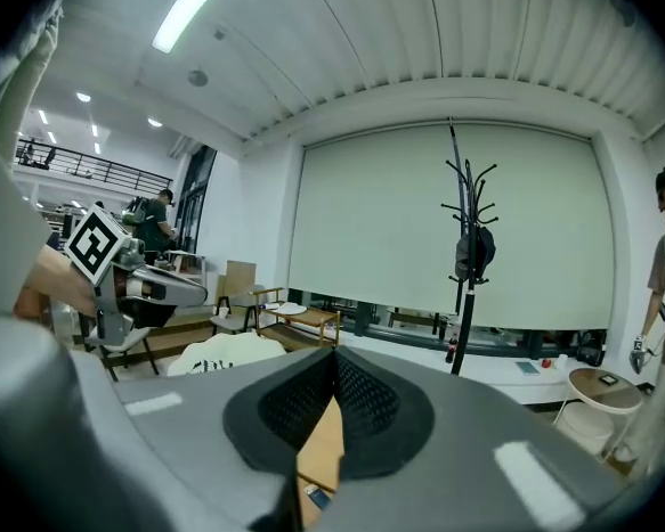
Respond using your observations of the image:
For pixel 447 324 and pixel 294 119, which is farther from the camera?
pixel 294 119

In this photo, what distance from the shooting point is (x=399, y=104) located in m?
1.14

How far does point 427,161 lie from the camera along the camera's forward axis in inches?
49.58

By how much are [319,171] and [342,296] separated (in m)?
1.40

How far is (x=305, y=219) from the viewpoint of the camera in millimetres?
1860

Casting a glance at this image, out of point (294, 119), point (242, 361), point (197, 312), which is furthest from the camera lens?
point (197, 312)

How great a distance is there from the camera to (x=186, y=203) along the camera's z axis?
4.10 m

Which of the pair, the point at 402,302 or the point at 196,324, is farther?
the point at 196,324

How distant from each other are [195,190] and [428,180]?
5.33 meters

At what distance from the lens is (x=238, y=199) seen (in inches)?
86.19

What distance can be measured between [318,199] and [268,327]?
4.517 ft

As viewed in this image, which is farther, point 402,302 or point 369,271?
point 369,271

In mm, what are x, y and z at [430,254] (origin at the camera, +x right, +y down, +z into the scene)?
(786, -88, 1262)

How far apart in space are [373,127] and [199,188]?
4.48 meters

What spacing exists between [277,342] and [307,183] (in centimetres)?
166.4

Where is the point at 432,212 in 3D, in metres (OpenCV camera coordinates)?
(0.826, -0.438, 1.254)

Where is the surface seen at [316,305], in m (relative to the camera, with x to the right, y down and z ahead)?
(-0.216, 0.537, 2.283)

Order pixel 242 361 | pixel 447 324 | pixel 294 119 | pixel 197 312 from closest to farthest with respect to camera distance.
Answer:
1. pixel 242 361
2. pixel 447 324
3. pixel 294 119
4. pixel 197 312

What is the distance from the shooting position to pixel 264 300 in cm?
176.9

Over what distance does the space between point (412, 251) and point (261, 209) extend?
1719 mm

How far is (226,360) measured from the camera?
0.92 meters

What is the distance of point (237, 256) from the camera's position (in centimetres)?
213.0

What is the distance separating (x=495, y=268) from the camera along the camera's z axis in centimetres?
100.6
